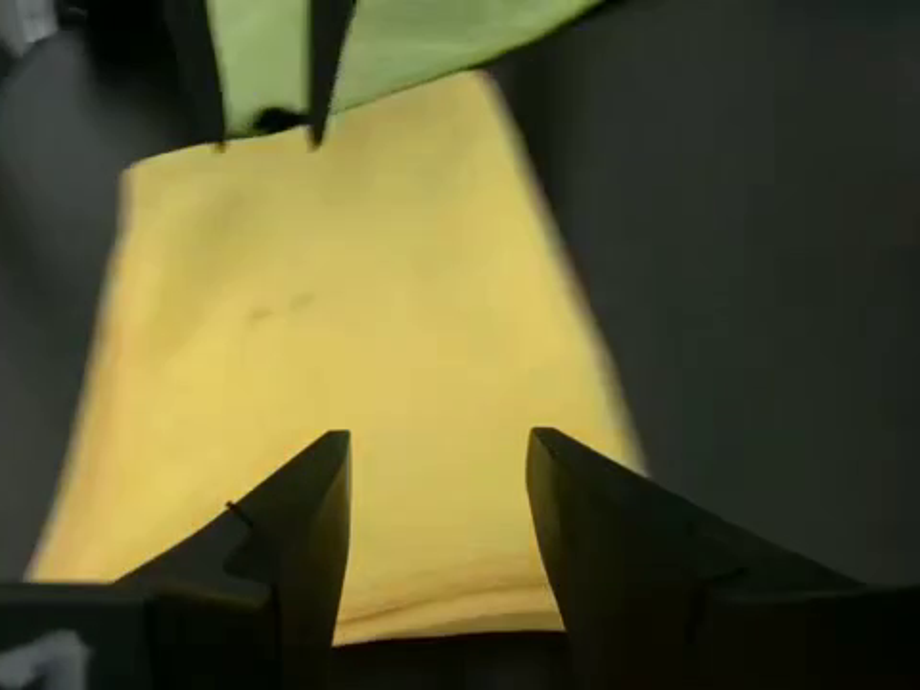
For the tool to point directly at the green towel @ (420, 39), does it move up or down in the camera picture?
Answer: up
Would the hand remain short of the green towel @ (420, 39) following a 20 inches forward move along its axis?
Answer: No.
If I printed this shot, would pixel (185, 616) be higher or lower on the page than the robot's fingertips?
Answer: Lower.
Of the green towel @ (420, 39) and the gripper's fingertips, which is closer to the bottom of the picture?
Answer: The gripper's fingertips.
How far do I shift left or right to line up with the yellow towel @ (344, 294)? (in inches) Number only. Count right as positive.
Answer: -1
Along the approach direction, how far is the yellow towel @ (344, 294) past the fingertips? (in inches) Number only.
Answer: 4
